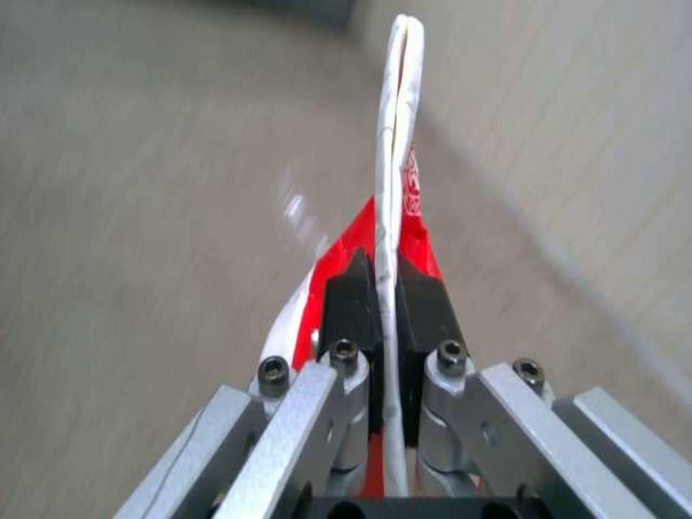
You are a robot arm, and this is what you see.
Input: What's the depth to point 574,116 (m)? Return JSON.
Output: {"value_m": 0.532}
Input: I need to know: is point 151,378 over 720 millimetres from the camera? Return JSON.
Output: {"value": false}
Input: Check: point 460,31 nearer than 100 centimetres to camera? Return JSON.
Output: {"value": true}
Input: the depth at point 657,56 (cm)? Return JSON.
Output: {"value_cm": 44.7}
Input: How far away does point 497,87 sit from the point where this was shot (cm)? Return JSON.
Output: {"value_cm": 63.0}
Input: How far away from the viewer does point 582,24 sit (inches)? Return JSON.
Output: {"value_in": 20.0}
